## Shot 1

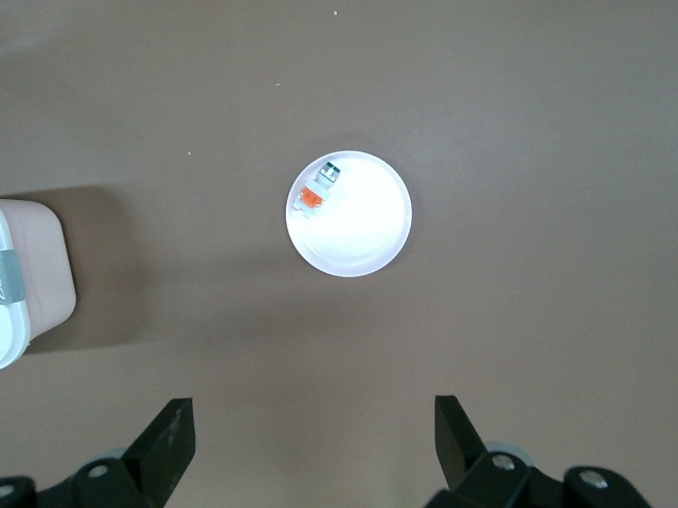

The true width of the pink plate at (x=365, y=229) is 7.3 in.
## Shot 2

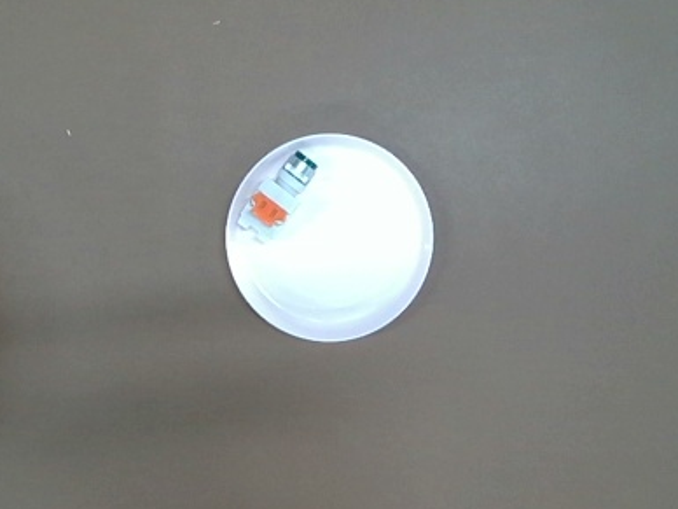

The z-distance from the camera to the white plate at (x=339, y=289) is 24.5 in.
